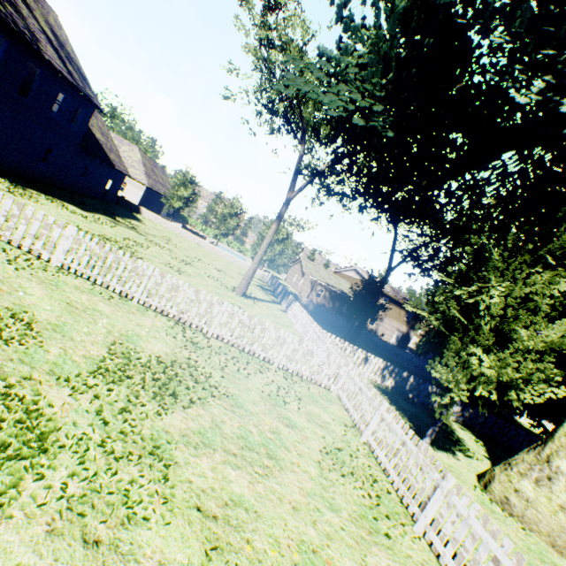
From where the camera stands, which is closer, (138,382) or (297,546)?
(297,546)

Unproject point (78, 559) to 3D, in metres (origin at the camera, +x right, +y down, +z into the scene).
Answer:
(-1.91, 2.58, 2.64)

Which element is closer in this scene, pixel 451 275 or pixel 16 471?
pixel 16 471

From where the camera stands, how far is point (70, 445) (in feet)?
11.8

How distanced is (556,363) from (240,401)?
66.5 feet

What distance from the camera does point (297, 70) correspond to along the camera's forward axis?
12922 millimetres

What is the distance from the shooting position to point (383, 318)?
44.8 m

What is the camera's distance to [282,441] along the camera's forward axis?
599 centimetres

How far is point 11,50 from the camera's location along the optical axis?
14.3 metres

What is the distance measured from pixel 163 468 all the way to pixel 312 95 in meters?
13.7

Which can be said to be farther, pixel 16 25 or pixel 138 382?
pixel 16 25

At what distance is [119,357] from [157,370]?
798 mm

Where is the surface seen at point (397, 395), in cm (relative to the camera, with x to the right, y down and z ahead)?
(608, 599, 1502)

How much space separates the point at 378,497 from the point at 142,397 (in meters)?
5.15

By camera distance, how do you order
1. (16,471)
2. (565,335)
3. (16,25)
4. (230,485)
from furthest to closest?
1. (16,25)
2. (565,335)
3. (230,485)
4. (16,471)

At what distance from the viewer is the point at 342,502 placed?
17.0ft

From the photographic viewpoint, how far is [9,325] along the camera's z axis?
5.06 metres

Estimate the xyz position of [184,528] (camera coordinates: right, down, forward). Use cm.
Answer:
(-118, 293, 338)

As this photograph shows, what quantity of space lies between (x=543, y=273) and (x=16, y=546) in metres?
11.5

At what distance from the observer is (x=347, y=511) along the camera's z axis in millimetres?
5031

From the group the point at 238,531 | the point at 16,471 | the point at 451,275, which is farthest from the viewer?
the point at 451,275

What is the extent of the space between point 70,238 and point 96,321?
327 centimetres

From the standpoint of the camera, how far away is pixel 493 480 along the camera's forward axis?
885 cm
